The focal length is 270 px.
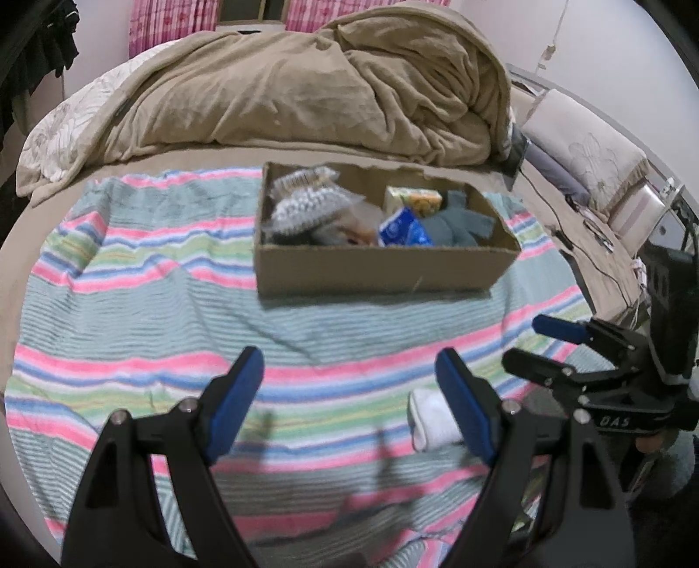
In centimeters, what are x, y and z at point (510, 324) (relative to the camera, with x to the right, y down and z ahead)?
(18.4, 4.7, 25.9)

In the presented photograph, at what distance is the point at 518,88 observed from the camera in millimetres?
1185

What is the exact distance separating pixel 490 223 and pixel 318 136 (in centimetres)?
35.8

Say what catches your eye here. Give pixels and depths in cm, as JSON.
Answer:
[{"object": "yellow carton", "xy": [413, 199], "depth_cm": 27.8}, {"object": "white rolled sock", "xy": [430, 420], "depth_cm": 18.5}, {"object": "cardboard box", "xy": [376, 267], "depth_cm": 20.9}, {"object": "blue packet", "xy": [404, 230], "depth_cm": 25.2}, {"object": "heaped tan blanket", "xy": [306, 88], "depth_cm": 38.8}, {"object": "striped towel", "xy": [131, 315], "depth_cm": 18.0}]

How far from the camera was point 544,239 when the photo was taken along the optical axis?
0.394 meters

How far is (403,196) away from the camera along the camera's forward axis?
0.275m

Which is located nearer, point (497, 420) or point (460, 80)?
point (497, 420)

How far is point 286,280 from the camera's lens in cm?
20.6

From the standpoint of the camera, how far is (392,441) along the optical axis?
0.611 ft

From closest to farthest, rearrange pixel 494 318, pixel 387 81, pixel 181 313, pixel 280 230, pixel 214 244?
pixel 181 313 < pixel 280 230 < pixel 214 244 < pixel 494 318 < pixel 387 81

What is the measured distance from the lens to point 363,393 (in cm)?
20.8

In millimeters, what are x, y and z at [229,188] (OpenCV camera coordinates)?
(-143, -113, 289)

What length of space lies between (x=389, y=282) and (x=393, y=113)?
401 mm

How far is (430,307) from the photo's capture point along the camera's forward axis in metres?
0.251

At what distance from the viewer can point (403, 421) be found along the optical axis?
0.201 meters

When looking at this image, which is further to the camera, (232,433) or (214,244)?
(214,244)

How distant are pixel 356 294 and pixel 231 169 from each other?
23.6 cm

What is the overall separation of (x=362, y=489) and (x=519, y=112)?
1.939 m
